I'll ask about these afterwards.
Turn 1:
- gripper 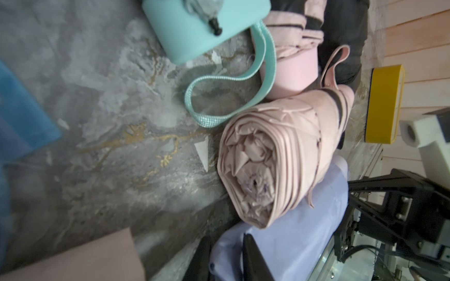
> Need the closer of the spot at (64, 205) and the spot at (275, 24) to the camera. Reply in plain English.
Going with the spot at (64, 205).
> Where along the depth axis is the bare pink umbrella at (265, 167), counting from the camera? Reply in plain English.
Roughly 82 mm.
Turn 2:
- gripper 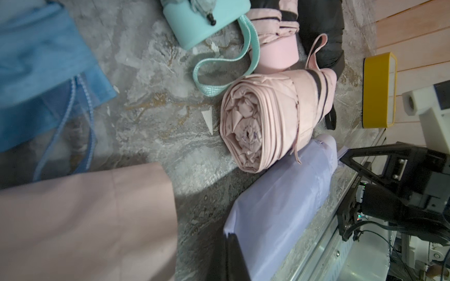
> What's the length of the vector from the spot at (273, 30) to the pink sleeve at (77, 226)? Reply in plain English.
Best guess: 156 mm.
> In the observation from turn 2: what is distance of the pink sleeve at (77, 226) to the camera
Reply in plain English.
Roughly 66 mm.
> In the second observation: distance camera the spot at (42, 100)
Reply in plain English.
Looks like 78 mm.
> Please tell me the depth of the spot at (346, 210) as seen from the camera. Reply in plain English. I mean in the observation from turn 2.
It's 316 mm away.
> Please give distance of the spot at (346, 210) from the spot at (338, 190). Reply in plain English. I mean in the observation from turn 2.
About 41 mm.
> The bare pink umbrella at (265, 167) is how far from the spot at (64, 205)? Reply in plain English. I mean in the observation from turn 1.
Straight line: 81 mm.
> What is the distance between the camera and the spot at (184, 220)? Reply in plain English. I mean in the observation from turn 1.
98 mm from the camera.
